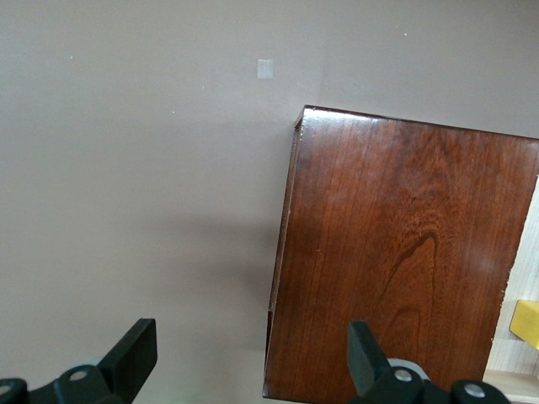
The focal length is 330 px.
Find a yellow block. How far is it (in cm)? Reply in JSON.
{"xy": [525, 323], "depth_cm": 45.3}
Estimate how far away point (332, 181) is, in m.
0.346
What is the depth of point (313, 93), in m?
0.532
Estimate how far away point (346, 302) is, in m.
0.368
